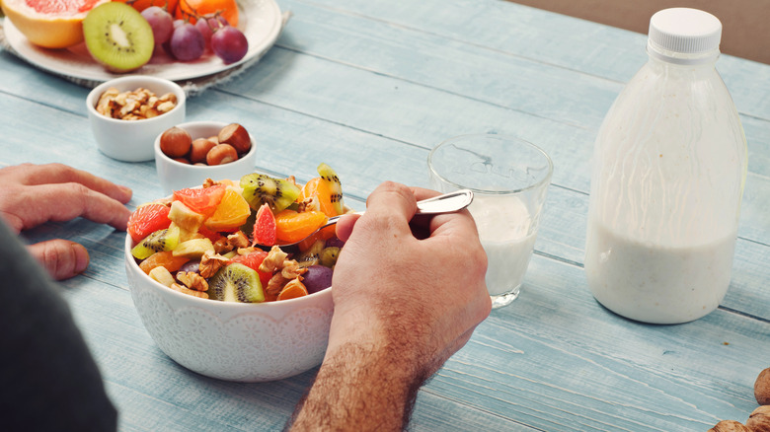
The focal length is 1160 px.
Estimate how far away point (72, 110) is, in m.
1.007
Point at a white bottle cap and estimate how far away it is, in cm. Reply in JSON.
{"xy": [684, 36], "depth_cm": 69.0}
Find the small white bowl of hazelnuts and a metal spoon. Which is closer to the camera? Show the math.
Small white bowl of hazelnuts: at (202, 154), depth ≈ 87.1 cm
Metal spoon: at (423, 207), depth ≈ 72.5 cm
Comparison: 72.5 < 87.1
Answer: metal spoon
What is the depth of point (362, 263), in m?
0.669
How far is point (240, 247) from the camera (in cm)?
70.9
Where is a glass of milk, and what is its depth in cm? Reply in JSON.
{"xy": [497, 199], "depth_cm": 75.8}
